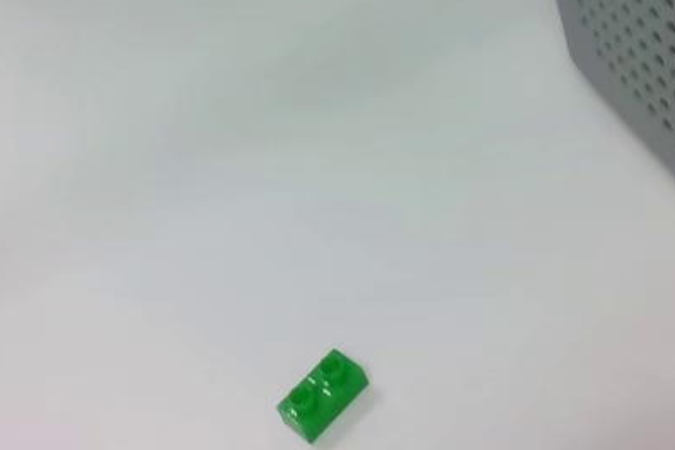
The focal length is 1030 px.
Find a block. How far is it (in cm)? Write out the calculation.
Pixel: (324, 394)
Edge pixels: (291, 428), (355, 361)
Apparent size = sqrt((355 - 291)^2 + (428 - 361)^2) = 93 px
Physical size: about 3.4 cm
Depth = focal length * physical size / apparent size = 1030 * 3.4 / 93 = 37.7 cm
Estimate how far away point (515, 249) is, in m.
0.411
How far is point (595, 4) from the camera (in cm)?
39.8
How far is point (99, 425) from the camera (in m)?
0.413
